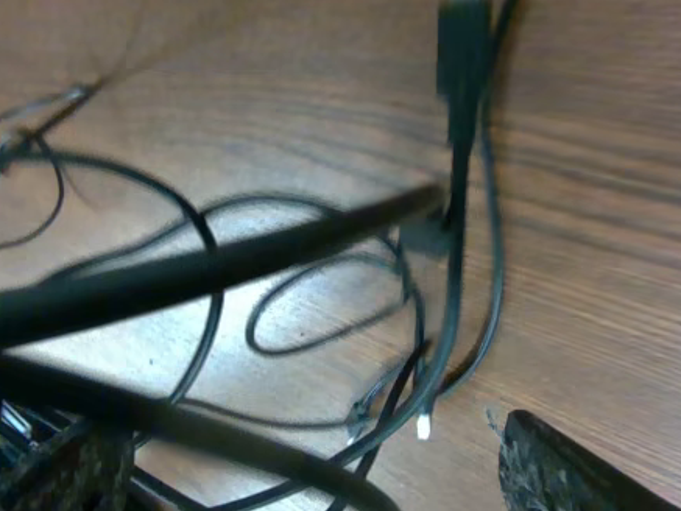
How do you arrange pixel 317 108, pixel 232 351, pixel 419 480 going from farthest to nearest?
pixel 232 351 → pixel 419 480 → pixel 317 108

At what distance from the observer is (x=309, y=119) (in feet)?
0.72

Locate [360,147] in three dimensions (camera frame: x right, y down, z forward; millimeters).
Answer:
(8, -45, 209)

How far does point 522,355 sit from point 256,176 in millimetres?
145

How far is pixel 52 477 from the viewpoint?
2.62 inches

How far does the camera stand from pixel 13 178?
0.42m

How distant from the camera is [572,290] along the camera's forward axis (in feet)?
0.57

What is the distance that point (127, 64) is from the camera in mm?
286

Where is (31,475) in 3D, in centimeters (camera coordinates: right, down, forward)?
(-4.0, 2.8, 6.3)

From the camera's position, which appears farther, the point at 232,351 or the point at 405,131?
the point at 232,351

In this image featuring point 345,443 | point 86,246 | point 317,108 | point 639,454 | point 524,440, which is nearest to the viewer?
point 524,440

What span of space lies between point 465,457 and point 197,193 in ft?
0.62

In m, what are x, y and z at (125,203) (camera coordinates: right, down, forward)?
(-0.141, -0.034, 0.326)

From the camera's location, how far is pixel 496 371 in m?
0.20

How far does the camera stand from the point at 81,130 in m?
0.33

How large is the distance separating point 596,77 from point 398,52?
69 mm

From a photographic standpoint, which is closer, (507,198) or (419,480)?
(507,198)

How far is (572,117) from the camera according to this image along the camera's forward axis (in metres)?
0.16

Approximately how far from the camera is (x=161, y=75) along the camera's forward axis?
27.1cm

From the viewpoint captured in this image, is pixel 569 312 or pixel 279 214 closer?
pixel 569 312

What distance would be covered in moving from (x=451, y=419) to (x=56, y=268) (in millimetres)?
351

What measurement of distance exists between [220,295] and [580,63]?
0.21 m

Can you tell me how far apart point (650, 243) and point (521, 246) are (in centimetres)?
3.9
